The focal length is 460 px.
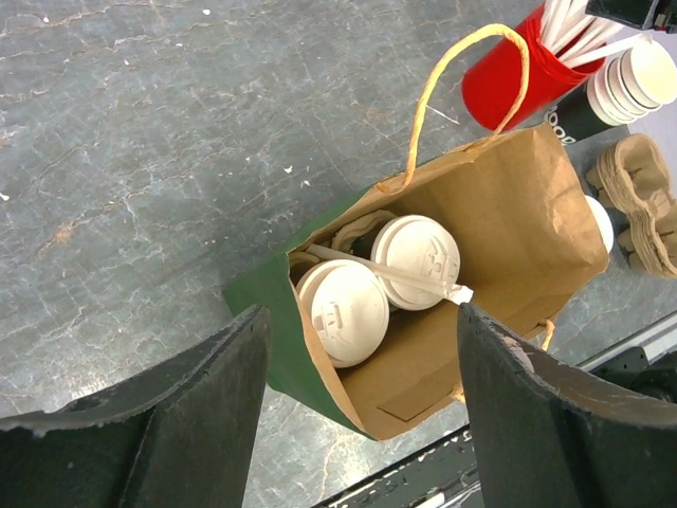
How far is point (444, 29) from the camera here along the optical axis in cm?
64.5

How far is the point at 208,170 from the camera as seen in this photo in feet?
1.633

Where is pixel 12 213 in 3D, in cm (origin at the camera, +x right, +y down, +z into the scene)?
(-29.6, -3.7, 43.2)

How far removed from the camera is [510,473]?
0.300 ft

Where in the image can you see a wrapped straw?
(389, 273)

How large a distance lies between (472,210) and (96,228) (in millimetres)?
355

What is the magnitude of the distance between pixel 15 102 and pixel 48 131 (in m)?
0.038

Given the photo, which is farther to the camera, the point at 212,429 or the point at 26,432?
the point at 212,429

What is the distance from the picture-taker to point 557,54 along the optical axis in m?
0.533

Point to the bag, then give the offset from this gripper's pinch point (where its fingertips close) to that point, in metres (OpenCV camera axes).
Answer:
(505, 212), offset (0.130, -0.054, 0.221)

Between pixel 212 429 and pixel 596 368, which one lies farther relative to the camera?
pixel 596 368

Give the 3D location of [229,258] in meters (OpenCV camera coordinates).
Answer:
(-0.114, 0.005, 0.488)

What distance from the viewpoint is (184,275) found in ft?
1.542

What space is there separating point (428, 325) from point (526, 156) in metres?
0.157

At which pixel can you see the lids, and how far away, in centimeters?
(346, 312), 37.0 centimeters

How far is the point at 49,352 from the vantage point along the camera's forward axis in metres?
0.421

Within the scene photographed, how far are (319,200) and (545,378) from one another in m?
0.462

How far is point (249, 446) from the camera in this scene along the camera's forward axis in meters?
0.122

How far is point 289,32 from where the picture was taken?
561 mm

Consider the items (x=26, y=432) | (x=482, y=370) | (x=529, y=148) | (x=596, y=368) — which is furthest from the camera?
(x=596, y=368)
